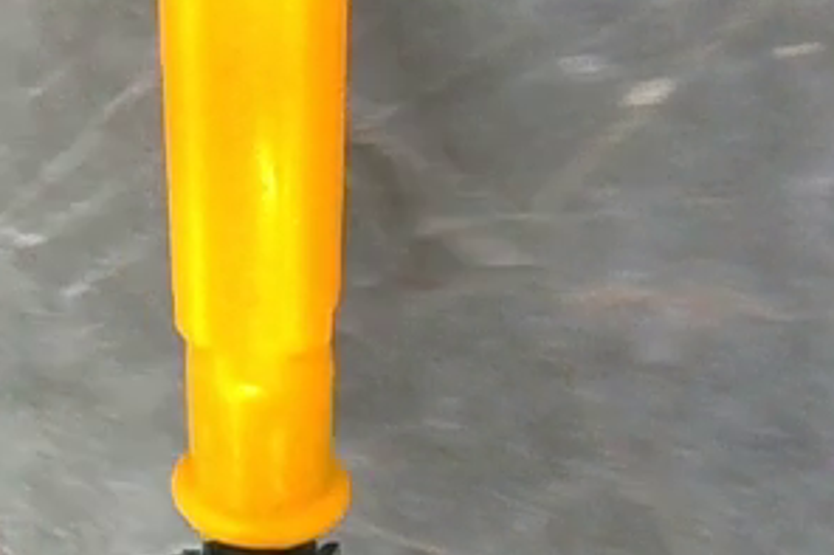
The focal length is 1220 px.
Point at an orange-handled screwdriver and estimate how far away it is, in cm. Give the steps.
Location: (252, 173)
Opposite edges: (176, 314), (333, 314)
Span in pixels = 333 - 176 = 157 px
Real span: about 1.5 cm
Depth = focal length * real span / span in pixels = 1220 * 1.5 / 157 = 11.7 cm
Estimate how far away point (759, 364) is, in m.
0.157
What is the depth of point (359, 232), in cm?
14.6
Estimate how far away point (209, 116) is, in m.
0.106
